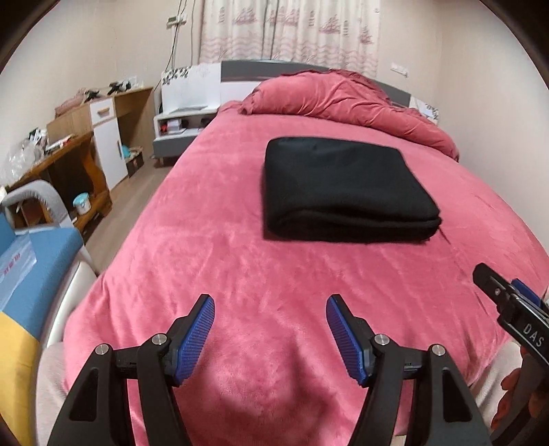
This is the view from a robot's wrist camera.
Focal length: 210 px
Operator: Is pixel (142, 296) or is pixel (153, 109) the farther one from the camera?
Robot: pixel (153, 109)
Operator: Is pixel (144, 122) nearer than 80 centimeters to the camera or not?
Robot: no
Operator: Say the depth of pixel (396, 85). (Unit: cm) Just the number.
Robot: 158.0
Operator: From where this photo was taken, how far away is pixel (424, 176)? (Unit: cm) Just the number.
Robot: 55.7
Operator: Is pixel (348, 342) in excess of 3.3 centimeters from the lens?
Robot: yes
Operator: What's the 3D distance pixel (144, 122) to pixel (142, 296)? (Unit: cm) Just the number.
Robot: 227.2
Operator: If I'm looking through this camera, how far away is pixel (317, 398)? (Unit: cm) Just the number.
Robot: 14.8
